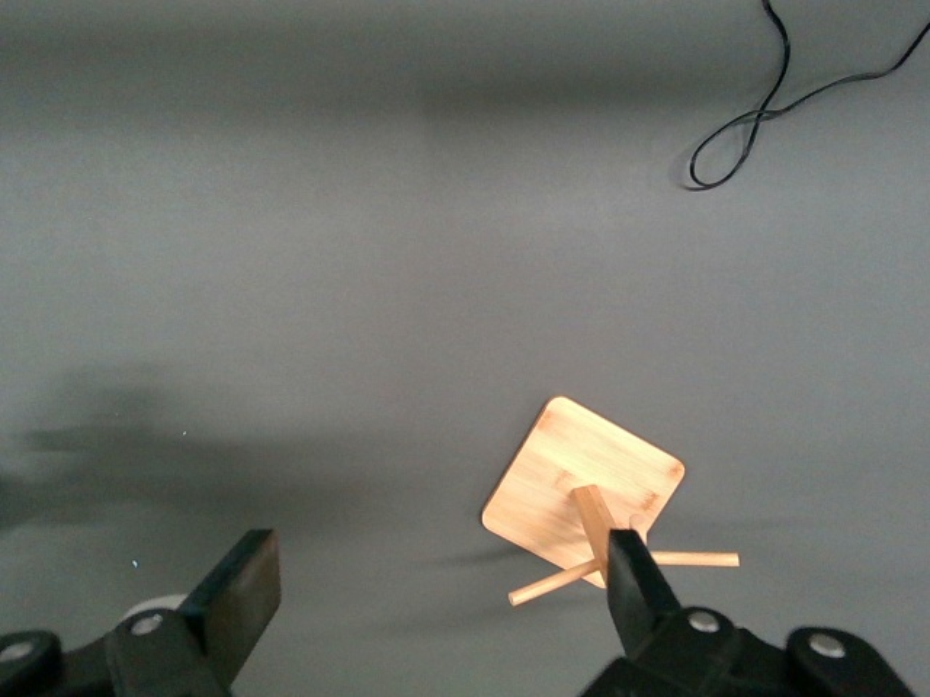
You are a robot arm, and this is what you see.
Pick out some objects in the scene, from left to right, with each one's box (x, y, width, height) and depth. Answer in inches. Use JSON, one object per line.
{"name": "wooden stand", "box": [482, 396, 258, 210], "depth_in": 22.8}
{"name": "black cable", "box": [689, 0, 241, 190], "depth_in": 21.2}

